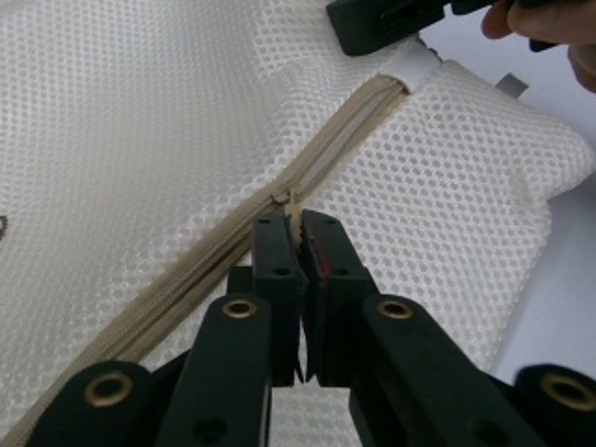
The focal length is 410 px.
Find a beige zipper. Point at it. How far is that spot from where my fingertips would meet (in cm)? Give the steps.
Where the fingertips would meet: pixel (287, 250), depth ≈ 11.4 cm
Beige zipper: pixel (166, 302), depth ≈ 11.1 cm
Forward = object depth − fingertip depth = 11.1 − 11.4 = -0.3 cm
Right of the fingertips ≈ -3.3 cm
Down from the fingertips ≈ 1.4 cm
Total distance = √(forward² + right² + down²) = √((-0.3)² + (-3.3)² + 1.4²) = 3.6 cm
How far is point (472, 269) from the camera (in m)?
0.133
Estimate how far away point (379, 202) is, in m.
0.135
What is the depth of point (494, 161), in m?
0.153
